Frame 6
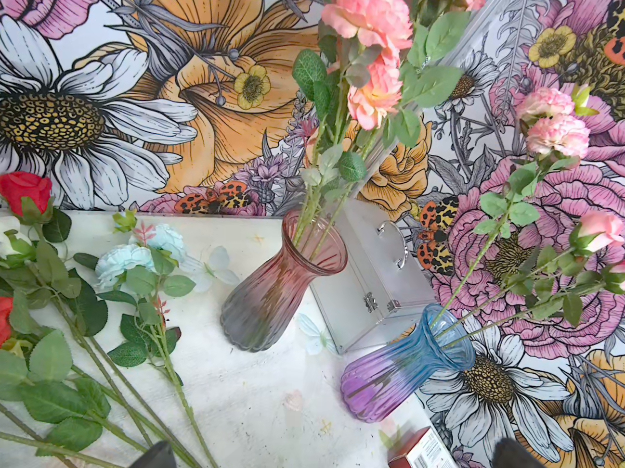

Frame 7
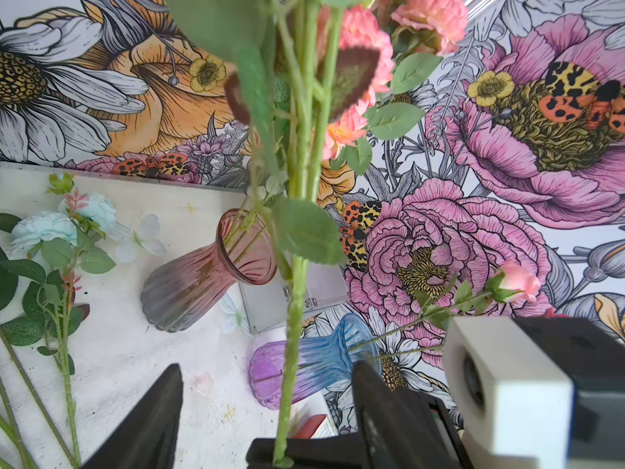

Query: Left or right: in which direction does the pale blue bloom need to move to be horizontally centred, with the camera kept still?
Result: right
